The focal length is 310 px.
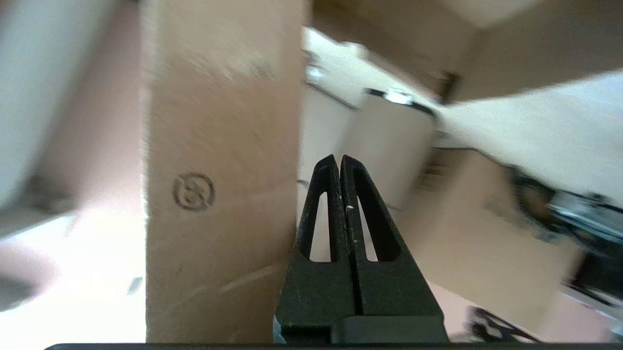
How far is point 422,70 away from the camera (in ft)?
1.535

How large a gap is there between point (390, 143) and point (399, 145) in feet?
0.085

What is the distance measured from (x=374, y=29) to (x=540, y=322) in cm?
94.9

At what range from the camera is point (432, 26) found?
45.4cm

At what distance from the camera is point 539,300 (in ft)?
2.878

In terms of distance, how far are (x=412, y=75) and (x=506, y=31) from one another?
0.127 metres

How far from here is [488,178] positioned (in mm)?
906

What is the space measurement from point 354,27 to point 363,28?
0.014 meters

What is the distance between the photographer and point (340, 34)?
44.4 cm

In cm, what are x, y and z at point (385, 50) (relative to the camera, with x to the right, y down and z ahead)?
(10.5, -18.2, 45.3)

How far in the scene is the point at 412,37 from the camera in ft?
1.518

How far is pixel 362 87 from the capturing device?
87.1 centimetres

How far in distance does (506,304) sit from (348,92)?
757 millimetres

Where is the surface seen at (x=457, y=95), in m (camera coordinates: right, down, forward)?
(0.214, -0.120, 0.466)

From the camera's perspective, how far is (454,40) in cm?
45.8

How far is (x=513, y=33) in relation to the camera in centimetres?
39.5

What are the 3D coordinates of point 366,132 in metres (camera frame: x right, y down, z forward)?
(0.151, -0.125, 0.896)

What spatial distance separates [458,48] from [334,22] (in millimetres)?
187
